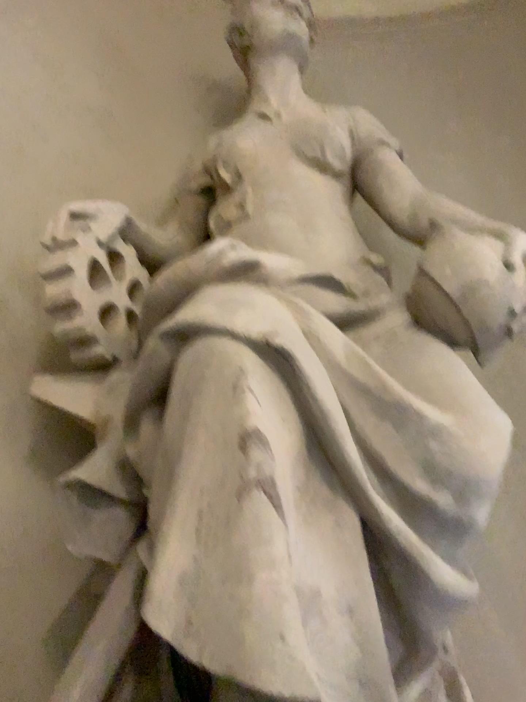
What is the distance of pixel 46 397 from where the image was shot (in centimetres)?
188

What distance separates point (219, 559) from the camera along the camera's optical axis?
0.94 m

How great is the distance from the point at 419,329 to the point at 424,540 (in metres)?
0.57

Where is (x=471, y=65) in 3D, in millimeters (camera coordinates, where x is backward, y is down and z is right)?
(-3146, -1517, 1110)

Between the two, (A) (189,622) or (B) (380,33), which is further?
(B) (380,33)

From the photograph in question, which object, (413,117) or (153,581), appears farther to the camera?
(413,117)

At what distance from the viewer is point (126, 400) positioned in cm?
140

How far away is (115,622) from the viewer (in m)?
1.39

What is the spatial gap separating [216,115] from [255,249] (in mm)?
1432

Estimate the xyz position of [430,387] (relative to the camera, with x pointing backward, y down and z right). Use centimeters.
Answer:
(-138, 9, 39)

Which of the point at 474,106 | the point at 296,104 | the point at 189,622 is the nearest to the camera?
the point at 189,622

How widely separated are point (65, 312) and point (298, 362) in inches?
36.4

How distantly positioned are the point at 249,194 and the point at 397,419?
1.15m

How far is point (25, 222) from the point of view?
238 centimetres

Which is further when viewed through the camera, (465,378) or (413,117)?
(413,117)

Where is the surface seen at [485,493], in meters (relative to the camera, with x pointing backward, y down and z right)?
(-1.33, 0.33, 0.50)

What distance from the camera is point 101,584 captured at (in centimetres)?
214

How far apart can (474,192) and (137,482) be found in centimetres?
218

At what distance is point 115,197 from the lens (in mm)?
2654

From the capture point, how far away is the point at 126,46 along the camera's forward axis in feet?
9.68

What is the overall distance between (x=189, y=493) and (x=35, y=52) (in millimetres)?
2411

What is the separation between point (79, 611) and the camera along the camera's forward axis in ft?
6.83

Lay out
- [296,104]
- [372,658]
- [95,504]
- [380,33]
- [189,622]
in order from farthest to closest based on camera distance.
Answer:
[380,33]
[296,104]
[95,504]
[372,658]
[189,622]
